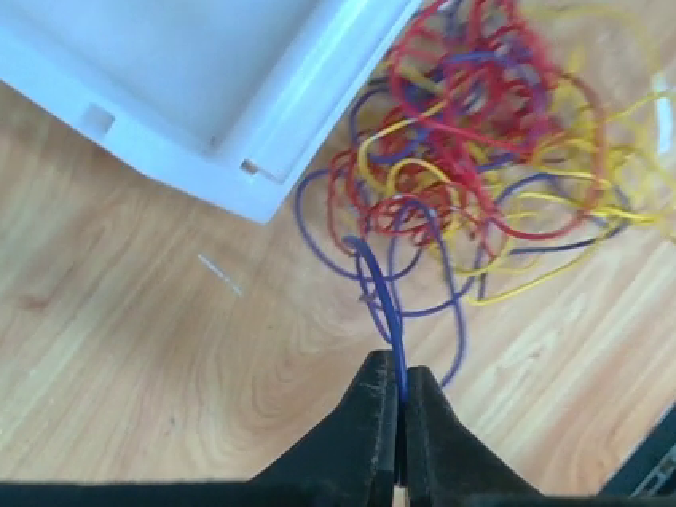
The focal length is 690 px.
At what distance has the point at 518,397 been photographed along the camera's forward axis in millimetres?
304

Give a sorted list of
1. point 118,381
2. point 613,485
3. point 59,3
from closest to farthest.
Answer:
point 59,3 < point 118,381 < point 613,485

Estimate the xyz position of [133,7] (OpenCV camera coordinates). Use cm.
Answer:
(-6.7, -8.2, 24.0)

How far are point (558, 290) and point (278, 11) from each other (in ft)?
0.53

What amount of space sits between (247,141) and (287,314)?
0.274 ft

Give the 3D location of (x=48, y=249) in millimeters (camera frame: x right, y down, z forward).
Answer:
(-101, -1, 254)

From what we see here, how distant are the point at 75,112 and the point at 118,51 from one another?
3.07 inches

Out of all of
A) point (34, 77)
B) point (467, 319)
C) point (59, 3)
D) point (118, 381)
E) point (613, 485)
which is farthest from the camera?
point (613, 485)

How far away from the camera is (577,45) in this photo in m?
0.27

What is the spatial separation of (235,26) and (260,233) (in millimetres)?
74

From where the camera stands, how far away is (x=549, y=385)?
0.31m

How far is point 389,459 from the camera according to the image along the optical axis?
89mm

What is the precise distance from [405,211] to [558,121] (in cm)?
6.9

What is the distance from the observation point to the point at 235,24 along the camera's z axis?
24.7 cm

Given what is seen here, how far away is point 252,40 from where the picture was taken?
0.25m

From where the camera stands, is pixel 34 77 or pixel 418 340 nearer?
pixel 34 77

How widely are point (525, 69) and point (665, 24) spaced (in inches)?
3.05

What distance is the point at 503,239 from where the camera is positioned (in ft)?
0.93

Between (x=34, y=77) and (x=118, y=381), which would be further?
(x=118, y=381)

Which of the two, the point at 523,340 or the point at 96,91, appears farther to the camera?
the point at 523,340

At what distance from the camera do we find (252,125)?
0.22m

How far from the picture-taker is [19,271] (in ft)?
0.83

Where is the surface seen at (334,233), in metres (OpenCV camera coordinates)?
(-0.001, -0.007, 0.271)
